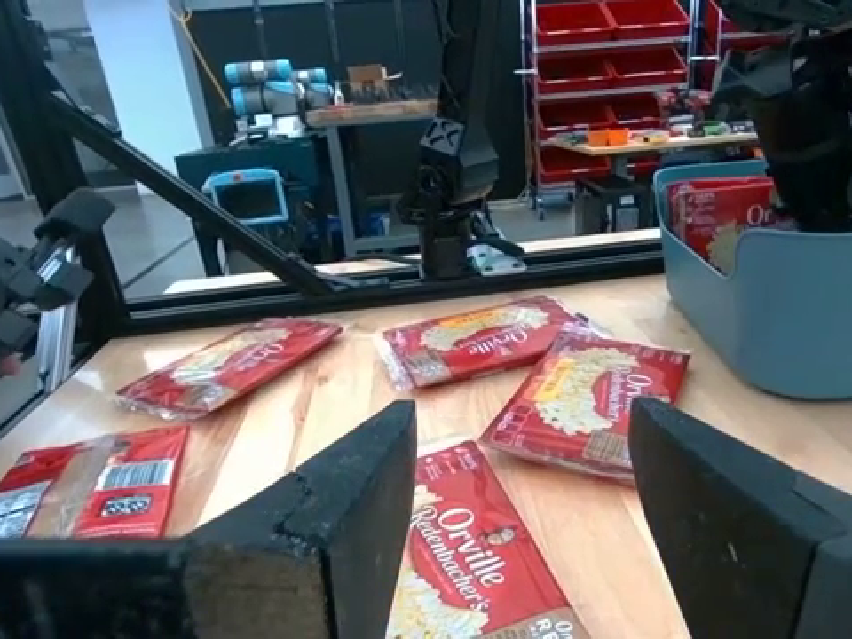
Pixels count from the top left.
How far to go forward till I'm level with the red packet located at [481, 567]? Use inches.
approximately 4.1 in
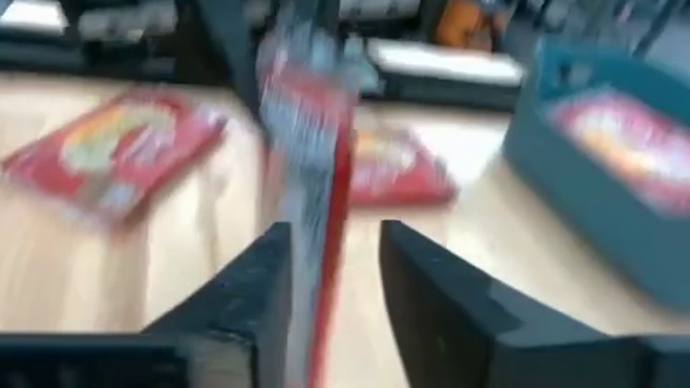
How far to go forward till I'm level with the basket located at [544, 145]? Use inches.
approximately 12.8 in
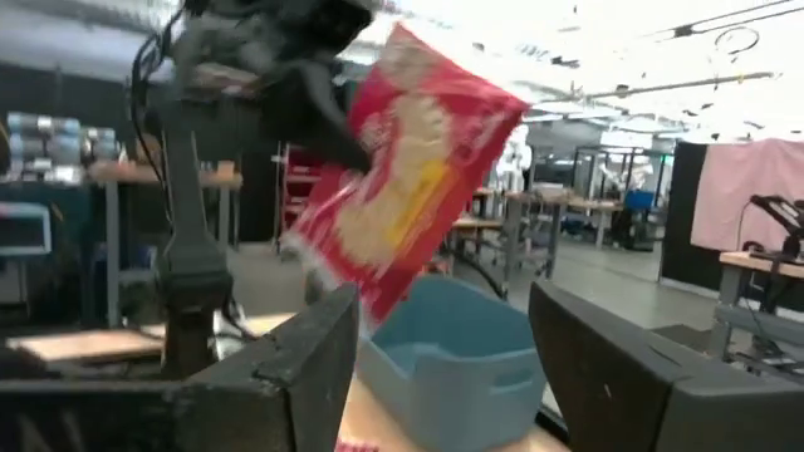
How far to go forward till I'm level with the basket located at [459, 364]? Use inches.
approximately 8.1 in
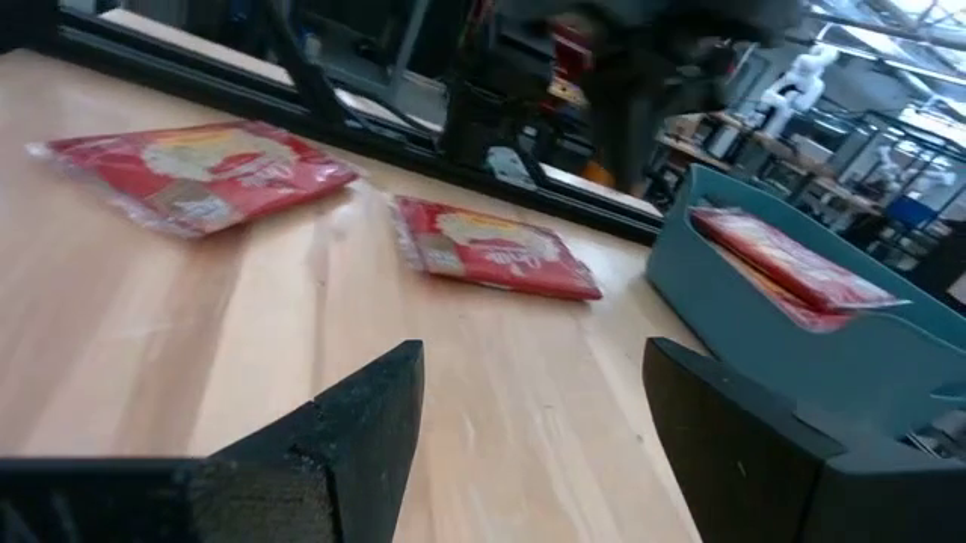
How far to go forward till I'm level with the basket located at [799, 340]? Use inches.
approximately 8.5 in
